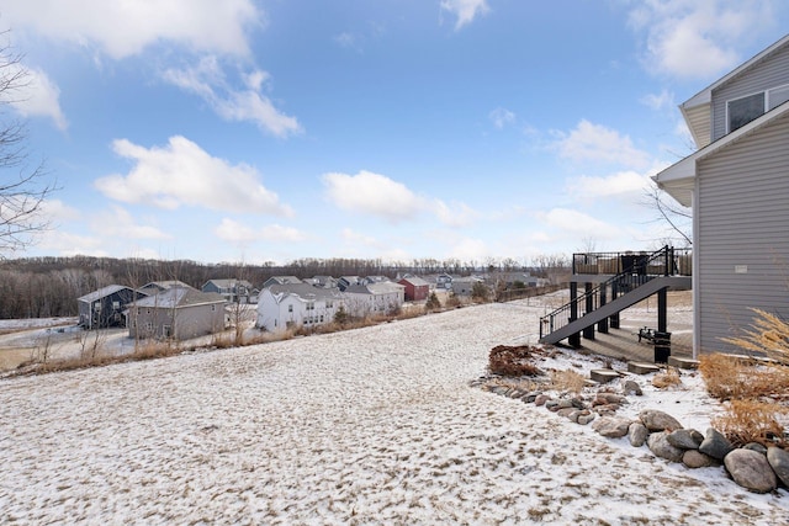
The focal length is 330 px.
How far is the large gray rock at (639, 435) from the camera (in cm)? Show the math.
Opposite edges: (638, 421), (638, 447)
True size ≈ 33.0 cm
Apparent size = 447 - 421 = 26 px
Distance = focal length · true size / apparent size = 330 · 33.0 / 26 = 418.8 cm
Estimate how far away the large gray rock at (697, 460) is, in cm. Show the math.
Opposite edges: (682, 462), (717, 462)
True size ≈ 37.5 cm
Apparent size = 717 - 682 = 35 px
Distance = focal length · true size / apparent size = 330 · 37.5 / 35 = 353.6 cm
